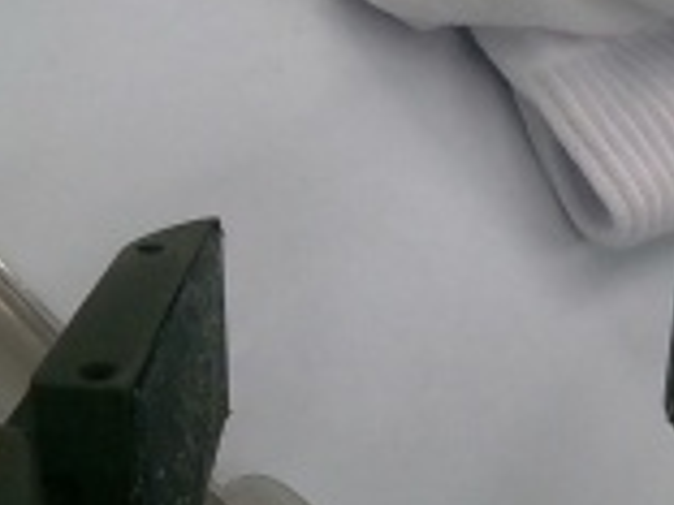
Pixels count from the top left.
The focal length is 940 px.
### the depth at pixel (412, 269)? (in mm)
around 170 mm

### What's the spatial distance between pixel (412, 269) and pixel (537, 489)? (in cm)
around 4.5 cm

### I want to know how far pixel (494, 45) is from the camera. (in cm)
around 18.9 cm

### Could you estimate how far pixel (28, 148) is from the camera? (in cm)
around 15.1 cm

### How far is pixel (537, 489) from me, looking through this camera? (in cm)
around 16.4 cm

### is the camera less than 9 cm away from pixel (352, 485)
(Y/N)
N

